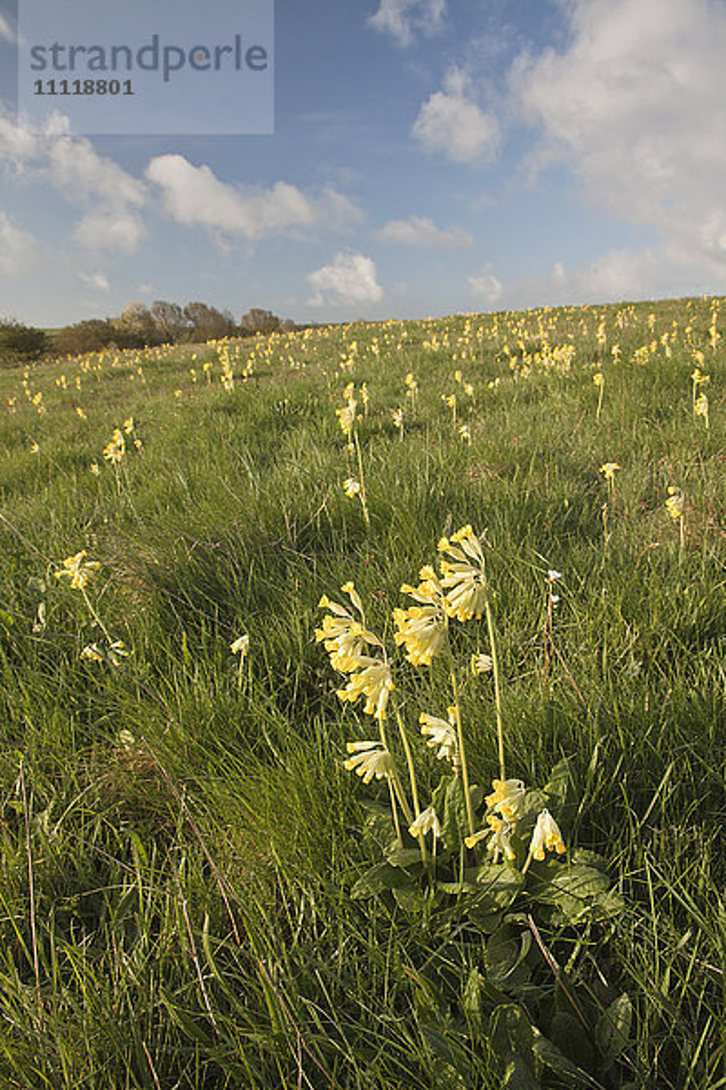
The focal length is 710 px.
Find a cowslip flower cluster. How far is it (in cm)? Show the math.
Pixel: (356, 654)
Edges: (323, 594), (380, 720)
Size in the image = sqrt((380 - 323)^2 + (720 - 594)^2) = 138 px
Physical size ≈ 7.8 cm
Distance = focal length * physical size / size in the image = 710 * 7.8 / 138 = 40.1 cm
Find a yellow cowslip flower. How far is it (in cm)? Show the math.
Pixel: (423, 620)
Edges: (418, 665), (427, 565)
Size in the image = sqrt((427 - 418)^2 + (665 - 565)^2) = 100 px
Physical size ≈ 5.5 cm
Distance = focal length * physical size / size in the image = 710 * 5.5 / 100 = 39.0 cm
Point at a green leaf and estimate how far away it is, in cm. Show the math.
Pixel: (569, 887)
Edges: (532, 881), (605, 892)
Size in the image = sqrt((605 - 532)^2 + (892 - 881)^2) = 74 px
Physical size ≈ 4.3 cm
Distance = focal length * physical size / size in the image = 710 * 4.3 / 74 = 41.3 cm
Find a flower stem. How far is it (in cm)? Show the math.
Pixel: (496, 685)
Edges: (487, 594), (503, 778)
Size in the image = sqrt((503 - 487)^2 + (778 - 594)^2) = 185 px
Physical size ≈ 10.1 cm
Distance = focal length * physical size / size in the image = 710 * 10.1 / 185 = 38.8 cm
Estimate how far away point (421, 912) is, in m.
0.436
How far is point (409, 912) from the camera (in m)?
0.434
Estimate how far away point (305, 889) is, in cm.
44.8
